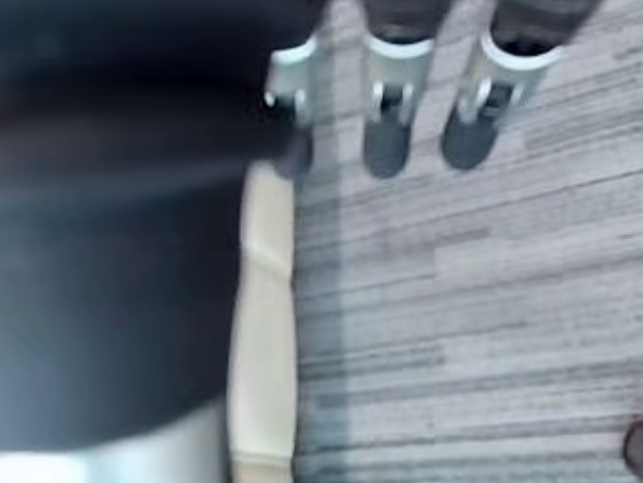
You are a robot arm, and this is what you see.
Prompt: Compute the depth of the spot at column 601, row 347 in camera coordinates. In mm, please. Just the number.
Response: 542

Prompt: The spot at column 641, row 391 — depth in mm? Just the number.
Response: 516

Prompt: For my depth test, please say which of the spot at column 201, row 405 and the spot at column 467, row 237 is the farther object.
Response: spot at column 467, row 237

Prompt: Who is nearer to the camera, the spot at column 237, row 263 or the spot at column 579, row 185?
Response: spot at column 237, row 263

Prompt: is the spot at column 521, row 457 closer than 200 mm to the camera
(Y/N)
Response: N.

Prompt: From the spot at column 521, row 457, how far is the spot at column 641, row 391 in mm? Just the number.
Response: 117

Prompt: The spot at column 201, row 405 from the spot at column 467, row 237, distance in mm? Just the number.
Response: 590

